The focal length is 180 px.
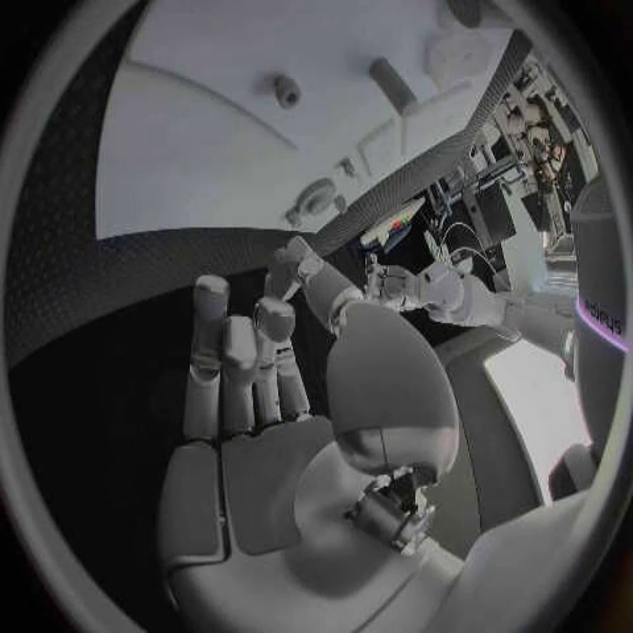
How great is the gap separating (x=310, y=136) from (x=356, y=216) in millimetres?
387

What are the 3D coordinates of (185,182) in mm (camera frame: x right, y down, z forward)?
(-94, -80, 98)

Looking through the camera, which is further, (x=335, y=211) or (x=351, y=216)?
(x=351, y=216)

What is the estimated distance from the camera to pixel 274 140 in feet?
0.379

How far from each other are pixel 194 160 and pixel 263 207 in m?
0.110

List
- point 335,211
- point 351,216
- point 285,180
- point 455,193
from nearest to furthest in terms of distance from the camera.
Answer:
point 285,180 → point 335,211 → point 351,216 → point 455,193

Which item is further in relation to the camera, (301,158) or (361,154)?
(361,154)

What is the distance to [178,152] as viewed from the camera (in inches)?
2.96

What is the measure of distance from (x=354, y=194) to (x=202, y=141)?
29.1cm

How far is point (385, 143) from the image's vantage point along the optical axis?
6.95 inches

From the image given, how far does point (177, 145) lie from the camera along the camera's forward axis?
0.071m

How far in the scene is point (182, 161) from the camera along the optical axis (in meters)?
0.083

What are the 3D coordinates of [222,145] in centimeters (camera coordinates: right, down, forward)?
(-6.2, -9.6, 9.3)

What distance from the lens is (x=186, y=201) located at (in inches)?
4.49

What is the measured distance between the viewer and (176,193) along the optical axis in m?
0.100

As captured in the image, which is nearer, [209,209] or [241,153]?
[241,153]

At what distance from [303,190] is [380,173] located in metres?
0.163

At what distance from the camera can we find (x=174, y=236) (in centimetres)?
14.1

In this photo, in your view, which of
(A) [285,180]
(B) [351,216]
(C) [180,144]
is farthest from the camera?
(B) [351,216]

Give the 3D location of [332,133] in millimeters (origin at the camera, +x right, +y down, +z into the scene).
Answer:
(21, -139, 135)

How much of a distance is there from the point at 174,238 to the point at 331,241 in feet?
1.709

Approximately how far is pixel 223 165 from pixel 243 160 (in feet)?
0.055

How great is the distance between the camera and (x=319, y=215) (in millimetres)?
322
